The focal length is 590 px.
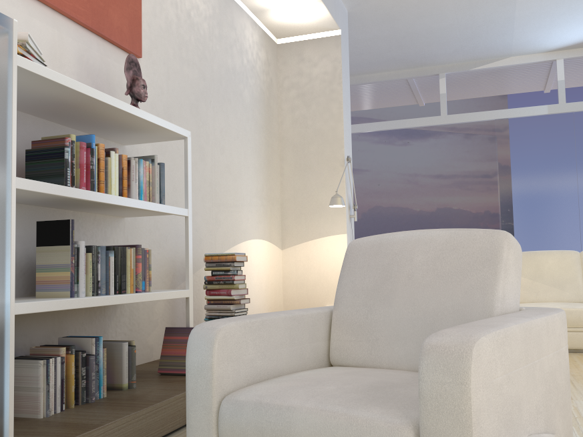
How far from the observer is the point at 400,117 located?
14.4m

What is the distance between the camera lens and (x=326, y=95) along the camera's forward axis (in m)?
6.23

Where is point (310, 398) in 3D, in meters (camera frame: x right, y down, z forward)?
(0.05, 0.48, 1.56)

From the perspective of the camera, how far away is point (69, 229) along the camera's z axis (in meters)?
2.58

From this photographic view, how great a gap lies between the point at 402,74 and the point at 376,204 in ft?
17.1

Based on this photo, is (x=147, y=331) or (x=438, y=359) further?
(x=147, y=331)

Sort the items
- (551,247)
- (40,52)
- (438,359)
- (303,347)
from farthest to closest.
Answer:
1. (551,247)
2. (40,52)
3. (303,347)
4. (438,359)

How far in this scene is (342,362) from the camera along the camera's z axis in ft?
6.89

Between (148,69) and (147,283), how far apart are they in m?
1.60

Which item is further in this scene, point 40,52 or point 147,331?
point 147,331

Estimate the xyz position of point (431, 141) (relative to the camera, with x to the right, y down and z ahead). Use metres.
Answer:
(3.36, -1.86, 14.18)

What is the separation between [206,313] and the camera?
410 cm

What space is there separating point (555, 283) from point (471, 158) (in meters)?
9.64

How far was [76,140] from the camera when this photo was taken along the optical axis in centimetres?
277

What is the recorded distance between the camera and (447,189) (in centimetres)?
1422

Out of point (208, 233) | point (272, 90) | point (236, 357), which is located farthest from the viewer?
point (272, 90)

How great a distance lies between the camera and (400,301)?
6.55ft

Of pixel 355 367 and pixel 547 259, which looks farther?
pixel 547 259

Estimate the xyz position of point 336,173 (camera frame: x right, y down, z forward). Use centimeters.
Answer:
(46, -46, 613)

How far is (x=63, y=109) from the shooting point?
9.34 feet

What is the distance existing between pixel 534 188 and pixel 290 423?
7.24m

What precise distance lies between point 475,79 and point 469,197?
20.0 ft

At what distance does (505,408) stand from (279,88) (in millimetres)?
5397
